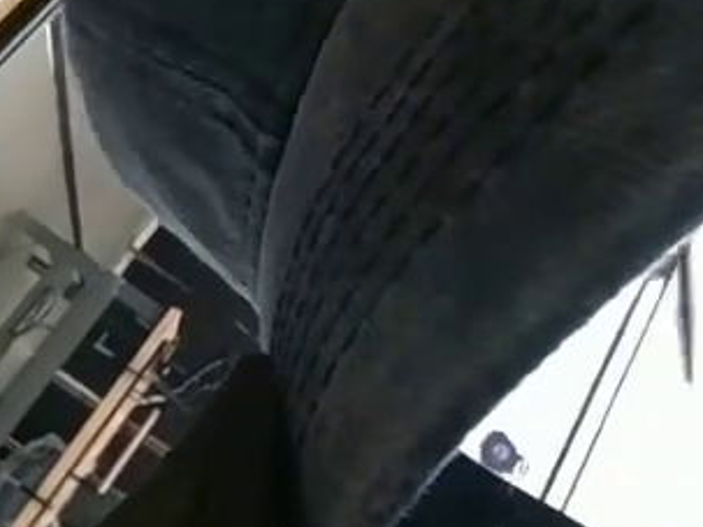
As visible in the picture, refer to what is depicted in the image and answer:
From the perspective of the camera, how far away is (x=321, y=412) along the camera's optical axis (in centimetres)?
8.4

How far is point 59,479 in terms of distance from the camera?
3.105 metres

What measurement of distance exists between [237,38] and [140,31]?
0.81 inches

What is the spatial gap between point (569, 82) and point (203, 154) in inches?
2.78

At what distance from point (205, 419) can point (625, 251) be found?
0.147 ft

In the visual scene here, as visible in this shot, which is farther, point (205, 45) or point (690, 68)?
point (205, 45)

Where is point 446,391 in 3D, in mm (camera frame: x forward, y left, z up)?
(74, -9, -12)

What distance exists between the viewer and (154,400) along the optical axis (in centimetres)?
354.2

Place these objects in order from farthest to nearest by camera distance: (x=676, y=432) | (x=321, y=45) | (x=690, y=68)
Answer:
(x=676, y=432), (x=321, y=45), (x=690, y=68)

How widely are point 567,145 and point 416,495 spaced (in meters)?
0.035

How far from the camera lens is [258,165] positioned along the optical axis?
0.120 metres

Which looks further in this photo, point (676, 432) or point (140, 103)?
point (676, 432)

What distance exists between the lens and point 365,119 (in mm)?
91

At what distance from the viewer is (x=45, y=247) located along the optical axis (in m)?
3.335

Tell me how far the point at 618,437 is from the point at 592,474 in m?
0.202

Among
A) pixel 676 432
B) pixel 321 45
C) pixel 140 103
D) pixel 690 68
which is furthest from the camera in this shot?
pixel 676 432

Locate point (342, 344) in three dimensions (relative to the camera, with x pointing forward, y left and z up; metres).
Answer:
(0.085, 0.001, -0.009)

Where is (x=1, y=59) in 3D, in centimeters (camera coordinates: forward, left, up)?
(55.5, 27.2, 15.9)

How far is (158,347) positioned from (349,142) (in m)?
3.619

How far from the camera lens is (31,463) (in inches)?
123.72

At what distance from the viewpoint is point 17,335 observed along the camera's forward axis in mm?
3210

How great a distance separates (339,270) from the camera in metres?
0.088

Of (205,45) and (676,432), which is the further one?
(676,432)
